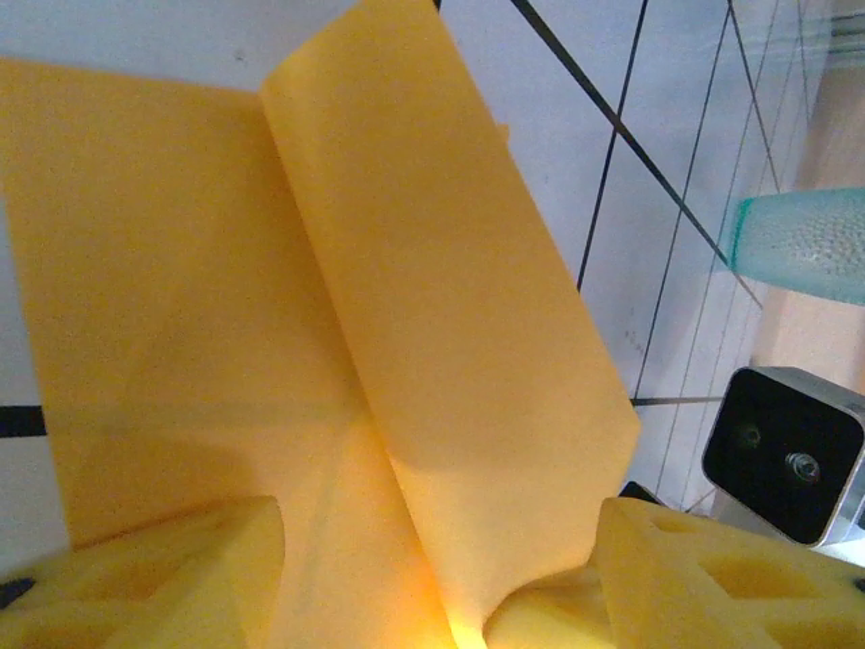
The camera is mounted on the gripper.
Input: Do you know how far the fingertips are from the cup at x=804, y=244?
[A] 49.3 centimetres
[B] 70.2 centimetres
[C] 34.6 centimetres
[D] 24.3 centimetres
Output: C
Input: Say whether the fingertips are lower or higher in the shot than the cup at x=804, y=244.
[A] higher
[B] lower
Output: B
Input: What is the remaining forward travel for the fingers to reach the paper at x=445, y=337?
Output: 1.0 centimetres
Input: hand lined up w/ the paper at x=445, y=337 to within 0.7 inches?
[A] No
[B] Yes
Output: A
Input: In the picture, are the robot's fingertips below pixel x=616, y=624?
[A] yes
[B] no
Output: B
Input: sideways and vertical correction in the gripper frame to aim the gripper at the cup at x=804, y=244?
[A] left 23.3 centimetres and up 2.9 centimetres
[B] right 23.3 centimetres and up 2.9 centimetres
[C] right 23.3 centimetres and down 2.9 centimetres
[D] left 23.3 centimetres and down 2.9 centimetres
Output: C
